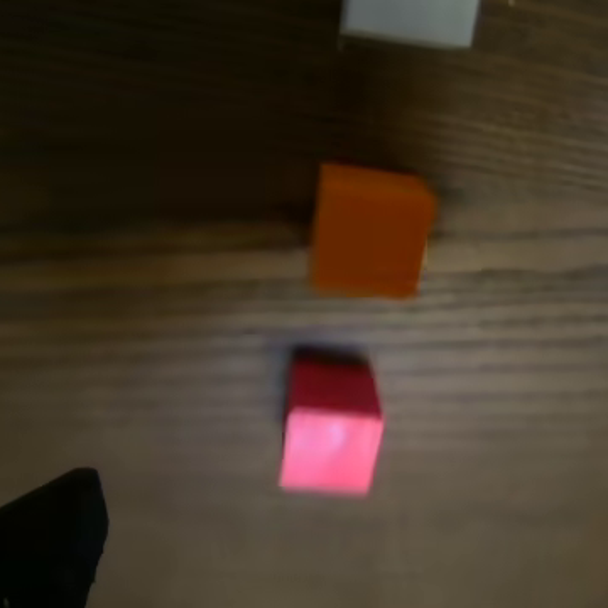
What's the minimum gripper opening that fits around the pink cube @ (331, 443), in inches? approx. 1.0in
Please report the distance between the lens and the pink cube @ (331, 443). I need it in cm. approx. 14.5cm
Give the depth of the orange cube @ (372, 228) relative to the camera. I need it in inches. approx. 4.8in
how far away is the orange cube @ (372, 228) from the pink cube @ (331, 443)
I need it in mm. approx. 59mm
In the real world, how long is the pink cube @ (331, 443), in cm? approx. 4.1cm
